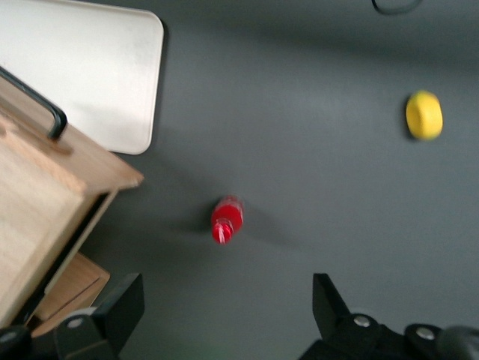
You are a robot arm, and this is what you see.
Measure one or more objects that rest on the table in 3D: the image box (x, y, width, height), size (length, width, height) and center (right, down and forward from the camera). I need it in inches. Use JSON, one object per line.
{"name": "red bottle", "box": [211, 195, 32, 49], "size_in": [1.8, 1.7, 7.4], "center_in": [-0.7, 2.2, 19.5]}

